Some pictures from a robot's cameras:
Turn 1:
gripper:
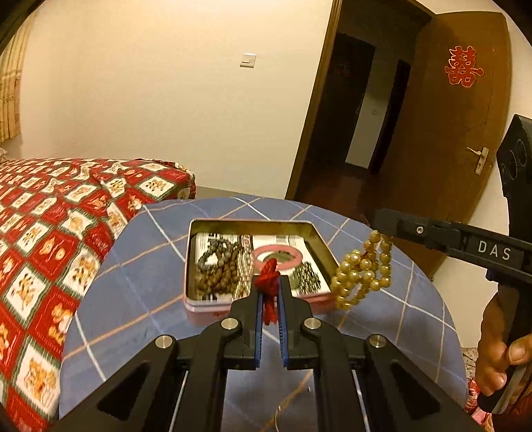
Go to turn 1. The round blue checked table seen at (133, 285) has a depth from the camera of nine inches.
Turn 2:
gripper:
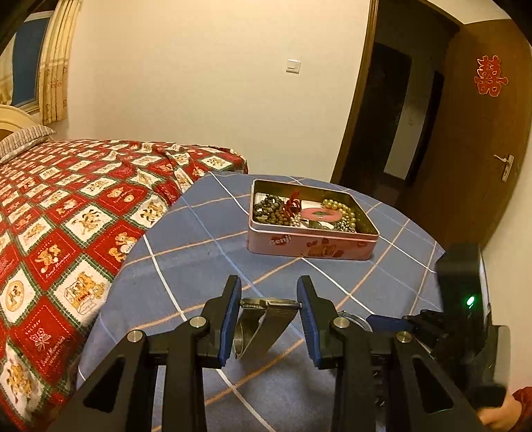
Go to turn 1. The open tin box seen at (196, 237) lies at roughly thirteen inches from the camera.
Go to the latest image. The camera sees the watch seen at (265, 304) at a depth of four inches.
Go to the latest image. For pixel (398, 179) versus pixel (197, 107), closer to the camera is pixel (197, 107).
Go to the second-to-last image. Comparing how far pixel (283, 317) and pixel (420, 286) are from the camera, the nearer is pixel (283, 317).
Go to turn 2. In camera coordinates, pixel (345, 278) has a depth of eleven inches.
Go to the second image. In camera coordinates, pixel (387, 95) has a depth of ninety-two inches.
